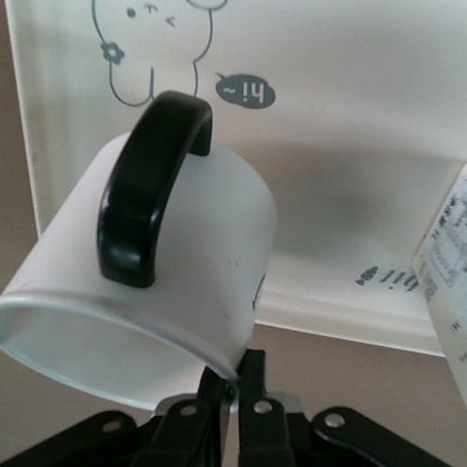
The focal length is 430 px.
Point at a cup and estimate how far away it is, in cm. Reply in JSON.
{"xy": [145, 287], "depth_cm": 12.3}
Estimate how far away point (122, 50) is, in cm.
19.3
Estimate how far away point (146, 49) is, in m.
0.193
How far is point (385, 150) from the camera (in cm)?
21.1
